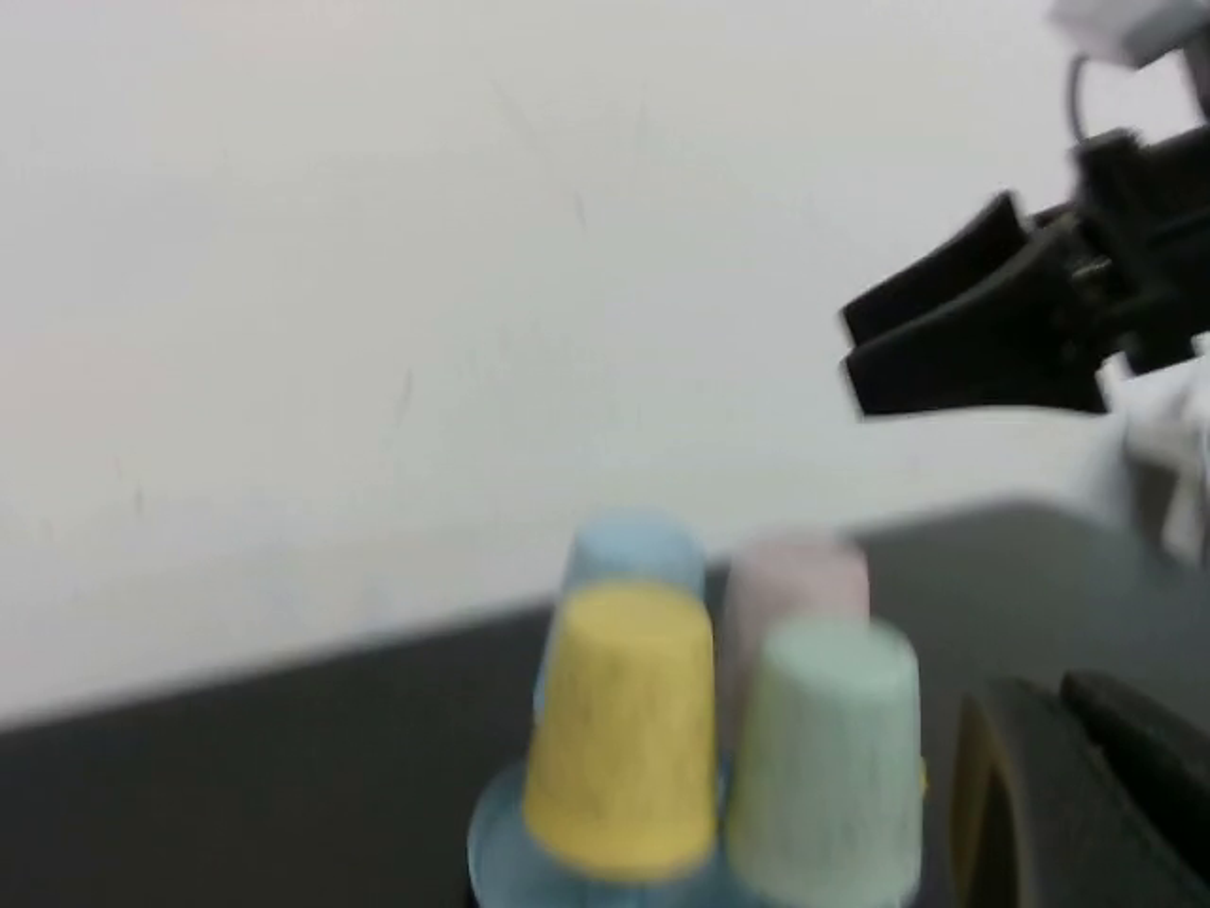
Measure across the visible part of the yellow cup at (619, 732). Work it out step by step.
Physical size ≈ 6.1 cm
Edges: (535, 732), (713, 732)
Size in pixels = 713 - 535 = 178 px
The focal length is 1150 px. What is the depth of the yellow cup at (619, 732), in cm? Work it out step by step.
Depth = focal length · physical size / size in pixels = 1150 · 6.1 / 178 = 39.4 cm
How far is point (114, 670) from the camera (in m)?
0.580
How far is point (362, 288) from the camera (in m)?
0.593
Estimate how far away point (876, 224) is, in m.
0.825
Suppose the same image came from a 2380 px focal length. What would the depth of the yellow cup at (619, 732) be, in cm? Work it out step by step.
Depth = focal length · physical size / size in pixels = 2380 · 6.1 / 178 = 81.6 cm
